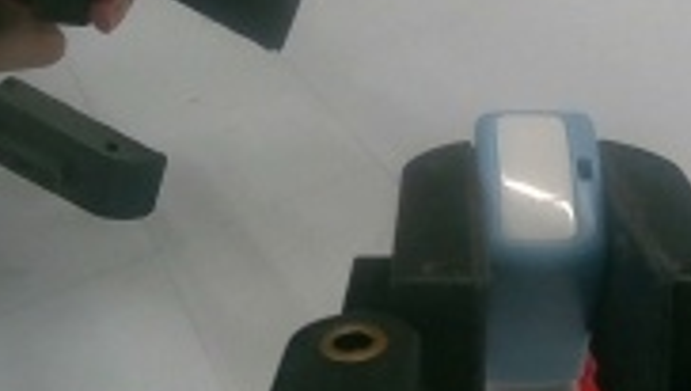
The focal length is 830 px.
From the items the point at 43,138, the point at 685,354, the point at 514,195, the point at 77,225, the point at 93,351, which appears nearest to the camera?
the point at 685,354

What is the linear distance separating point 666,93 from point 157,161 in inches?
9.59

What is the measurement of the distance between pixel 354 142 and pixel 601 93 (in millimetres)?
112

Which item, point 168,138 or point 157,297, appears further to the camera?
point 168,138

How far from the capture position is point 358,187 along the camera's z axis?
33.1cm

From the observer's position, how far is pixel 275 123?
376 mm

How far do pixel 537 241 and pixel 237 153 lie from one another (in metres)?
0.282

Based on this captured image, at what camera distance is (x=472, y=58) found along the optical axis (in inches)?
15.52

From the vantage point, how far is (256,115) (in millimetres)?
384

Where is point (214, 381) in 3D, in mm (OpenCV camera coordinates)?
(-40, 58, 268)

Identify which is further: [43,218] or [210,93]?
[210,93]

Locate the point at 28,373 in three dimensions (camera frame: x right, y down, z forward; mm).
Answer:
(-100, 57, 283)

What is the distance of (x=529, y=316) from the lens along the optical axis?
0.094 meters

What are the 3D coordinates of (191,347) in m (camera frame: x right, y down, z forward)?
(-0.049, 0.049, 0.280)

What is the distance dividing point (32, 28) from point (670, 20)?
11.47 inches

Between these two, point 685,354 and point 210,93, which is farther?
point 210,93

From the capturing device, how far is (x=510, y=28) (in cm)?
41.3

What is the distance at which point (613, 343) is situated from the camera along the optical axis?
0.086 metres

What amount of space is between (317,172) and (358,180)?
1.9 centimetres

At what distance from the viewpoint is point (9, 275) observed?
1.057ft

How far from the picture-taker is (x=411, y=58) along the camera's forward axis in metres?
0.402

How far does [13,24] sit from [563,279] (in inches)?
9.03

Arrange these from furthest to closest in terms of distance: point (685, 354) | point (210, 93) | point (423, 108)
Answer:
point (210, 93)
point (423, 108)
point (685, 354)
